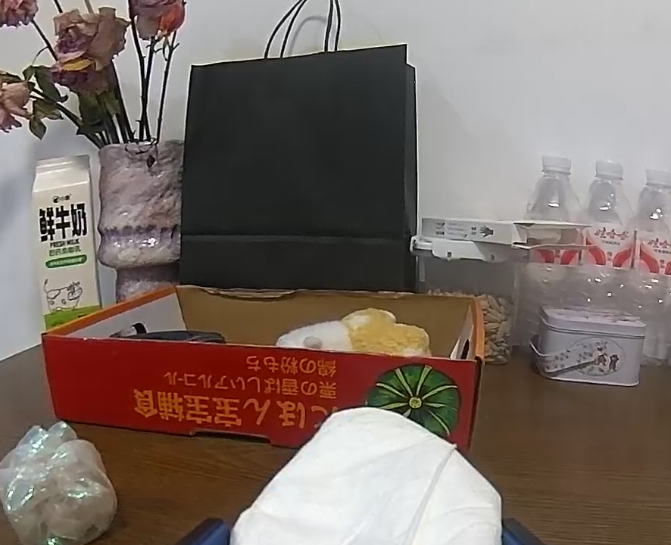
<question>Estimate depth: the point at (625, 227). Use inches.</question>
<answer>22 inches</answer>
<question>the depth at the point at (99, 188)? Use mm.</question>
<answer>643 millimeters</answer>
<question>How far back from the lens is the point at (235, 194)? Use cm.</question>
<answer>60 centimeters</answer>
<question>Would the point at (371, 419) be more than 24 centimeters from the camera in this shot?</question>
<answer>no</answer>
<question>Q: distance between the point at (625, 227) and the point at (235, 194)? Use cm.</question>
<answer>42 centimeters</answer>
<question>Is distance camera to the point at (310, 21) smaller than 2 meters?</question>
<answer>yes</answer>
